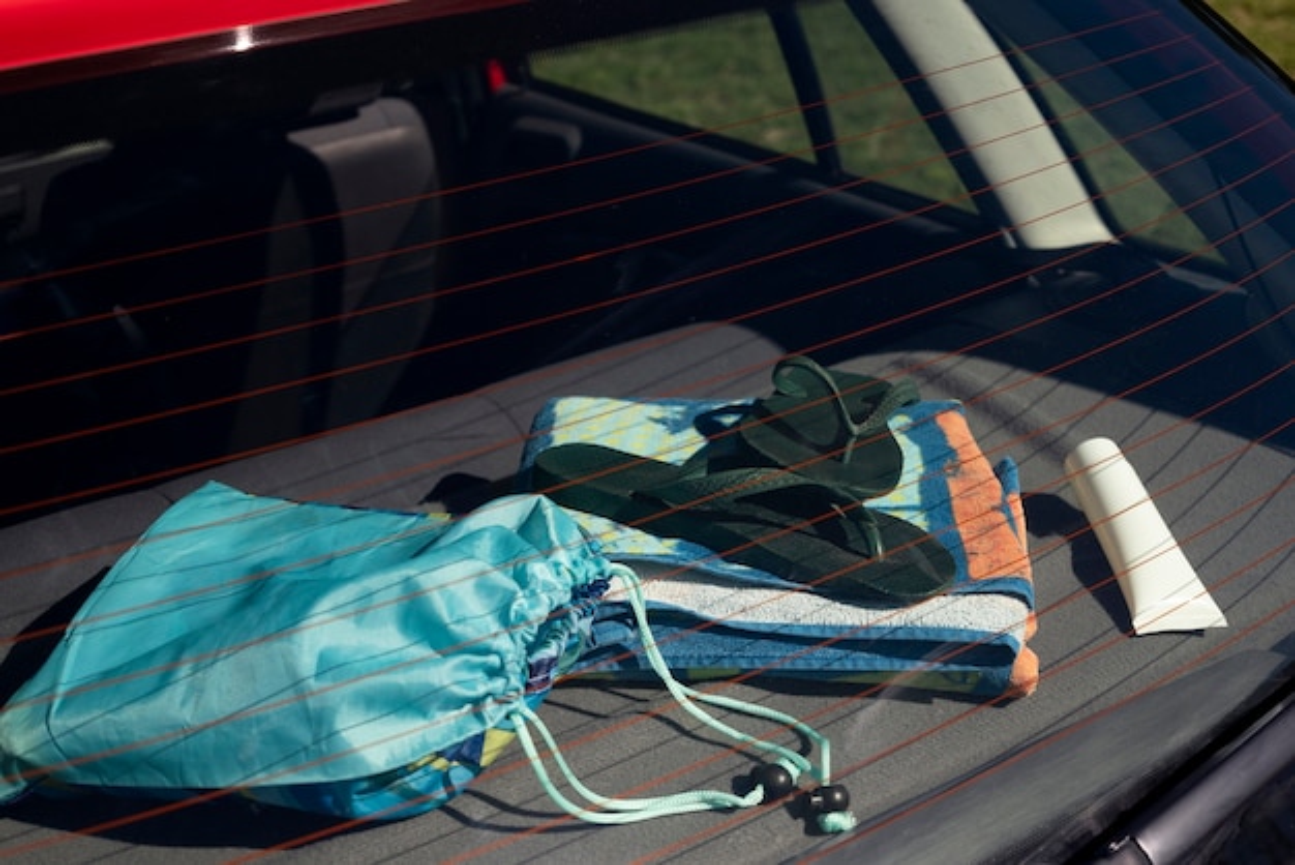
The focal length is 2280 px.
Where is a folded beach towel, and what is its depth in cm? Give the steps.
Location: (803, 617)
Edge pixels: (522, 472), (1031, 601)
Apparent span = √((1031 − 522)² + (601 − 472)²) = 525 px
Physical span ≈ 33.0 cm
Depth = focal length × physical span ÷ apparent span = 2280 × 33.0 ÷ 525 = 143.3 cm
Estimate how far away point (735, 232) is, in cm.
178.1
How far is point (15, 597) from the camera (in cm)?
156.5
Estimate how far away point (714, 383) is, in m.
1.725
